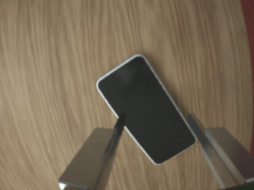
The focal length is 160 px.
[INFO] gap fingertips the phone: 0.039 m
